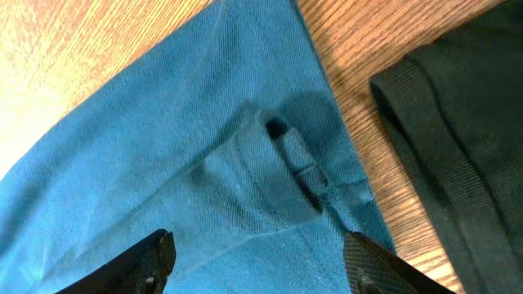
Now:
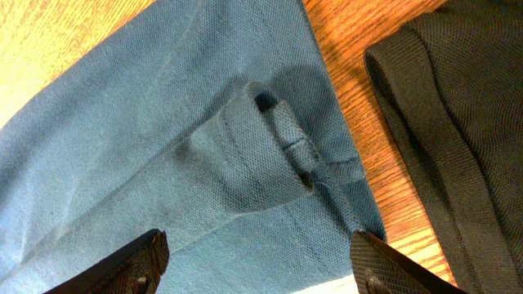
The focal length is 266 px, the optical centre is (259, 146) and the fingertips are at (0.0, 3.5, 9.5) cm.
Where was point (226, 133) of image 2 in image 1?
[239, 159]
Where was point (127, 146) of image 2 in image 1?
[144, 168]
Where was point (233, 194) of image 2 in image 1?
[246, 217]
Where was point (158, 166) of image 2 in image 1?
[174, 188]
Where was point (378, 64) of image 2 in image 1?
[383, 93]
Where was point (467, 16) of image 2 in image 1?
[467, 48]
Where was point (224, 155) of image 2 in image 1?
[237, 179]
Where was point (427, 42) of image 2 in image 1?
[430, 72]
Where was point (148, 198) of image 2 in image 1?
[164, 218]
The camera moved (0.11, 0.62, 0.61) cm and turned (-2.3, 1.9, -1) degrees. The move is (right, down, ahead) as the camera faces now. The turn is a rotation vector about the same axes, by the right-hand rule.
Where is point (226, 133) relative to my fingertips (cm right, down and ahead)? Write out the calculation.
Match in image 1: (239, 159)
Lens distortion: small
With the camera's turn undone = (239, 159) rotated by (2.3, -1.9, 1) degrees = (230, 148)
Shift in y = 148 - 133 = 15 px
Pixels from centre = 148 - 146 = 2 px
Depth = (focal length * move down - pixels from centre * move ahead) / shift = (266 * 0.62 - 2 * 0.61) / 15 = (164.92 - 1.22) / 15 = 163.7 / 15 = 10.9 cm
Right of the camera = (x - centre x) * depth / focal length = (226 - 259) * 10.9 / 266 = -1.4 cm
Down from the camera = (y - centre y) * depth / focal length = (133 - 146) * 10.9 / 266 = -0.5 cm
From the fingertips = (right, down, depth) - fingertips = (-1.4, -0.5, 10.9) - (0.0, 3.5, 9.5) = (-1.4, -4.0, 1.4) cm
Would the fingertips close on that exact spot? no
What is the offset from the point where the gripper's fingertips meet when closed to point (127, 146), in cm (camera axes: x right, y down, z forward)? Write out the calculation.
Match in image 1: (144, 168)
Lens distortion: small
With the camera's turn undone = (144, 168) rotated by (2.3, -1.9, 1) degrees = (133, 155)
Shift in y = 155 - 146 = 9 px, too small to triangulate
Estimated depth ~ 16.9 cm
Right of the camera = (x - centre x) * depth / focal length = (127 - 259) * 16.9 / 266 = -8.4 cm
Down from the camera = (y - centre y) * depth / focal length = (146 - 146) * 16.9 / 266 = 0.0 cm
From the fingertips = (right, down, depth) - fingertips = (-8.4, 0.0, 16.9) - (0.0, 3.5, 9.5) = (-8.4, -3.5, 7.4) cm
Would the fingertips close on that exact spot? no
